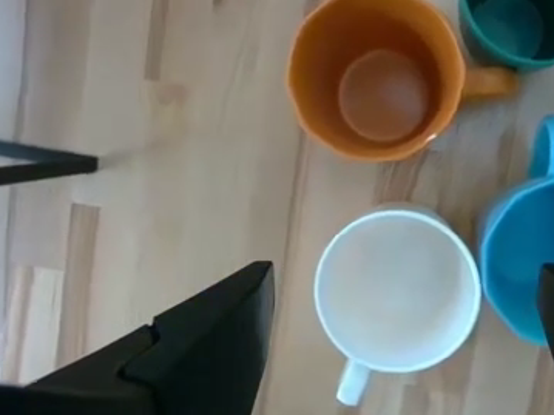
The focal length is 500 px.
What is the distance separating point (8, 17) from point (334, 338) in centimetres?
33.2

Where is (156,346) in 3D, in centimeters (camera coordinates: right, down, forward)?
(-1.6, 1.9, 7.2)

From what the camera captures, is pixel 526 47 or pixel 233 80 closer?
pixel 526 47

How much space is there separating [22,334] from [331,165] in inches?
10.70

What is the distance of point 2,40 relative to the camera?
39.9cm

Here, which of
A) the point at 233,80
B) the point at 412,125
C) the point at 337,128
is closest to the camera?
the point at 337,128

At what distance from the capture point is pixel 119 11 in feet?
1.23

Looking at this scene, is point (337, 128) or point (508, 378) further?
point (508, 378)

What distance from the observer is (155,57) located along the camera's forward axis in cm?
37.0

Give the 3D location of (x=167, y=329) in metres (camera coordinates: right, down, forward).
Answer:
(-0.016, 0.018, 0.078)

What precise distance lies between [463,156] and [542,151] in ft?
0.23

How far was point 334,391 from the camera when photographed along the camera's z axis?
14.23 inches

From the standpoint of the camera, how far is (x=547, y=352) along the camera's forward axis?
0.32 m

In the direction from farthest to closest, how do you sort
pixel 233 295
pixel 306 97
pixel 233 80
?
pixel 233 80, pixel 306 97, pixel 233 295

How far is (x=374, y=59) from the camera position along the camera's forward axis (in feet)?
1.06

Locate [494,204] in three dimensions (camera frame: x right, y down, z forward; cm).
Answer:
(13.1, -0.2, 28.4)

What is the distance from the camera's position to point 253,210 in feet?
1.19

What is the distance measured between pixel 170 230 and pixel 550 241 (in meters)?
0.27

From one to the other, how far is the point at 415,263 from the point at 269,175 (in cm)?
11.9

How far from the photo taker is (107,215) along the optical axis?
0.39m

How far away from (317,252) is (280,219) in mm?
35

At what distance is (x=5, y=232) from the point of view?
0.41 metres

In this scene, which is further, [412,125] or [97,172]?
[97,172]
